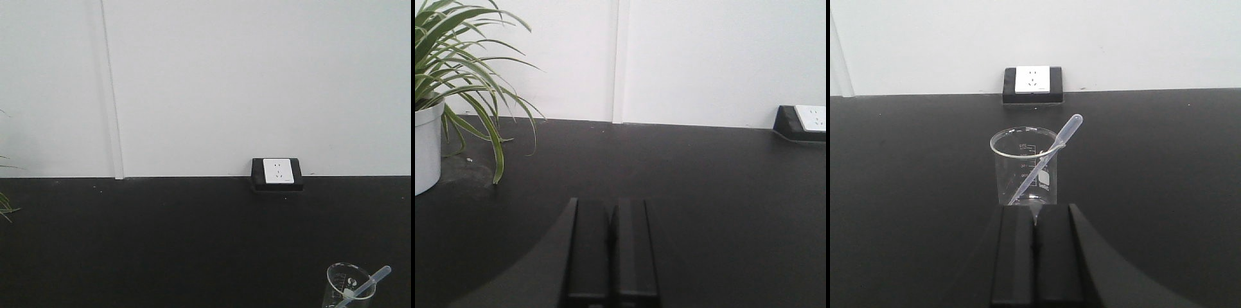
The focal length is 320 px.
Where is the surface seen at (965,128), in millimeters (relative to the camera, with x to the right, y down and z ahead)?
(-141, -31, 647)

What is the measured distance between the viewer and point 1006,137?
1.231 ft

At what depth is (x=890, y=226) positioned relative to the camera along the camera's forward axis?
14.87 inches

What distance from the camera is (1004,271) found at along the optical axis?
79 mm

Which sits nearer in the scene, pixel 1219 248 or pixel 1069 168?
pixel 1219 248

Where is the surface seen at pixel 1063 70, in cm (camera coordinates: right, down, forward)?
(7.5, -19.3, 83.0)

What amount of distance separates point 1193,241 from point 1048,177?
0.165 metres

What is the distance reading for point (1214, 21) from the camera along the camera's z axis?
763mm

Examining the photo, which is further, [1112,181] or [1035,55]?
[1035,55]

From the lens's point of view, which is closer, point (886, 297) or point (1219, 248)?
point (886, 297)

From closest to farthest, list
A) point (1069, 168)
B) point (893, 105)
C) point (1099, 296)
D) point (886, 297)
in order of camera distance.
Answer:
point (1099, 296) < point (886, 297) < point (1069, 168) < point (893, 105)

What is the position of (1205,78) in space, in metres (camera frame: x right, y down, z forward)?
(0.438, -0.170, 0.821)

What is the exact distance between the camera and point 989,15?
0.776 metres

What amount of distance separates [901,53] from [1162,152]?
0.678m

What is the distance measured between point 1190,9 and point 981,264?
848mm

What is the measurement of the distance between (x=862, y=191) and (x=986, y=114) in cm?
32.4

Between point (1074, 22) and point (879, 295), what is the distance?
27.34 inches

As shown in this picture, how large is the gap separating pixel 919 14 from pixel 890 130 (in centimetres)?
31.8

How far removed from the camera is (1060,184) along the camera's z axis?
442mm

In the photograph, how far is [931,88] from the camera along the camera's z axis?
0.866 meters

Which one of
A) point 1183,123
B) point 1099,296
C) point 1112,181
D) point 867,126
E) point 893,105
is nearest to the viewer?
point 1099,296

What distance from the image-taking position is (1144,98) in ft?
2.538

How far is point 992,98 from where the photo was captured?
826 mm
